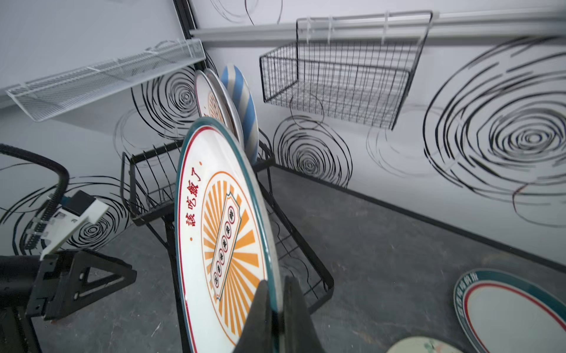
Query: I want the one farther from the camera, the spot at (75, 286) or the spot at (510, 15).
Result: the spot at (510, 15)
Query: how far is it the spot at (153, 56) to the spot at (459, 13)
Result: 71.0 cm
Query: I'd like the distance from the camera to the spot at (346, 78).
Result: 47.3 cm
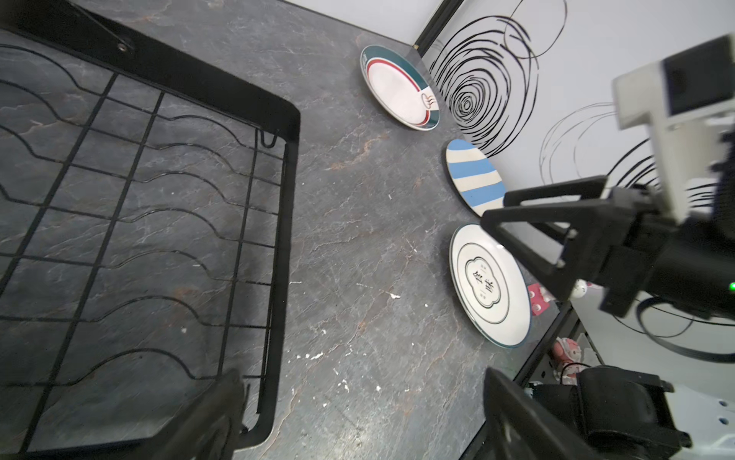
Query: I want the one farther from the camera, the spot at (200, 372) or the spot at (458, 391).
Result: the spot at (458, 391)
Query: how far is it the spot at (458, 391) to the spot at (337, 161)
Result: 33.7 cm
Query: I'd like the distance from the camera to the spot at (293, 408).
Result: 23.2 cm
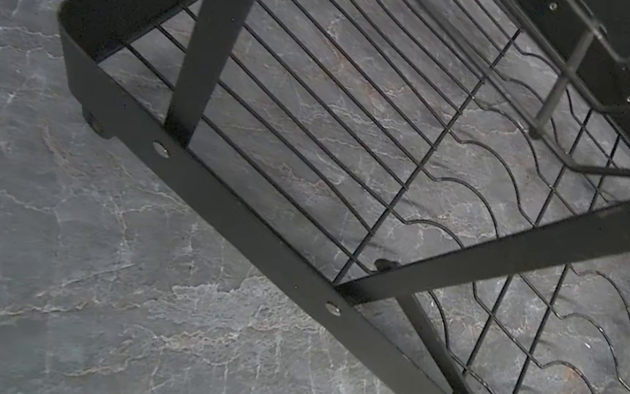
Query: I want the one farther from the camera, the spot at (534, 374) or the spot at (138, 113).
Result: the spot at (534, 374)
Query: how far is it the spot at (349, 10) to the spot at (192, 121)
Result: 18.2 cm
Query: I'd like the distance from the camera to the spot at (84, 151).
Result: 27.3 cm
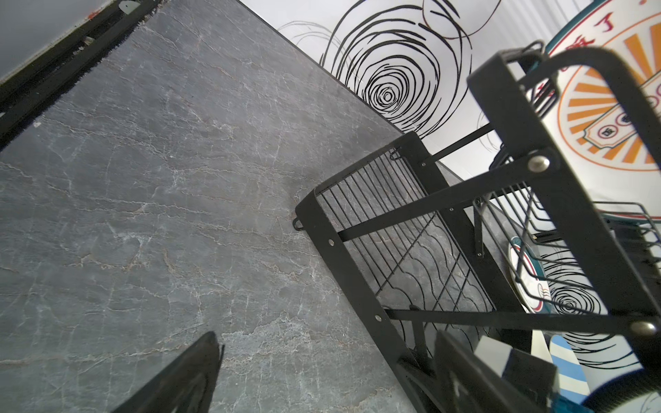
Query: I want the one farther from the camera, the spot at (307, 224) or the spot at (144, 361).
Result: the spot at (307, 224)
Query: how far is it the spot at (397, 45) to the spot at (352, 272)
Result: 41.8 cm
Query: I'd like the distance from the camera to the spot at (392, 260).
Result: 37.9 cm
